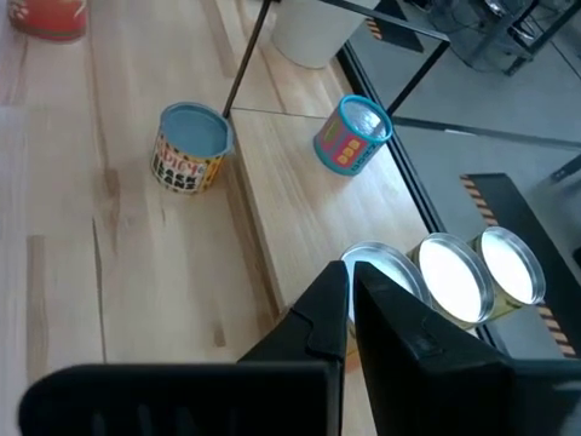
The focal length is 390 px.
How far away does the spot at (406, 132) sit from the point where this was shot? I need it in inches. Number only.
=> 85
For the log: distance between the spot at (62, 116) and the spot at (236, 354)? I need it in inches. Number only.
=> 10
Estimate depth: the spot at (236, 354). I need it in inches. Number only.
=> 13
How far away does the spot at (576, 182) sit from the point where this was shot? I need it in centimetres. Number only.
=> 271
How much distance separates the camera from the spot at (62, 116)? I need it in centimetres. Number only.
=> 37
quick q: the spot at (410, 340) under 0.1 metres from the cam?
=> yes
